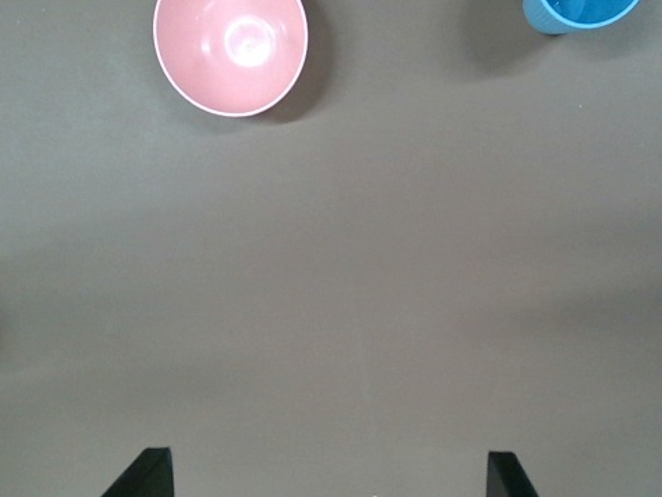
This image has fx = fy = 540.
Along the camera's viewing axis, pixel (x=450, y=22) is 19.3 inches out.
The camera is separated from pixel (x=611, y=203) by 19.7 inches.
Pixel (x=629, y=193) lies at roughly 19.5 inches from the camera.
